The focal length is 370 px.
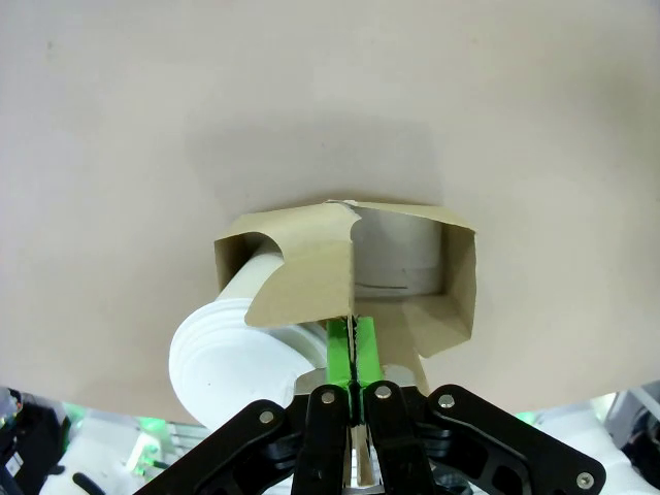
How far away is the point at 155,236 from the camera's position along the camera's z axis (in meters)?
0.327

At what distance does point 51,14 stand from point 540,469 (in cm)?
50.9

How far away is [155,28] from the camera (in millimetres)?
274

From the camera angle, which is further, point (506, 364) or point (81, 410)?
point (81, 410)

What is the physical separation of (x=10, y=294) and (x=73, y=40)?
1.029 feet

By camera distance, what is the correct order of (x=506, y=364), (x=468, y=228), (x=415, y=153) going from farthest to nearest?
(x=506, y=364)
(x=415, y=153)
(x=468, y=228)

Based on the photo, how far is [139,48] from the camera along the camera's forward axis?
279 mm

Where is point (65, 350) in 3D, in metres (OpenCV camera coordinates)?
(-0.322, 0.118, 0.365)

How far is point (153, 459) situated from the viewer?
21.34 inches

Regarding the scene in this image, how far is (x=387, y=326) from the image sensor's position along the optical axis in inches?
12.10

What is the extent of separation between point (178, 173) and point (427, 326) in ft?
0.835

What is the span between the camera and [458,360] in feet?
1.175

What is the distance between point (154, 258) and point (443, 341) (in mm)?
272

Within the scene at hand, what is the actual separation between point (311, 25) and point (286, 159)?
12.0 centimetres

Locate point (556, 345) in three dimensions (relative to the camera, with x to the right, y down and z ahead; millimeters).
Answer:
(252, 103, 355)

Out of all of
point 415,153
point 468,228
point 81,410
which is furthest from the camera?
point 81,410

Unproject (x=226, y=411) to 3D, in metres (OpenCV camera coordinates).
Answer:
(-0.050, 0.077, 0.167)

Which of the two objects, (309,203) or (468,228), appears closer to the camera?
(468,228)

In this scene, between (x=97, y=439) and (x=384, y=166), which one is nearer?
(x=384, y=166)

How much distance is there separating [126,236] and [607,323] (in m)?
0.534

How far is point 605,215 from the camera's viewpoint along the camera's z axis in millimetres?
316

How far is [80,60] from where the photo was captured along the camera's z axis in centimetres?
27.9

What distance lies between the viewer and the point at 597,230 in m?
0.320
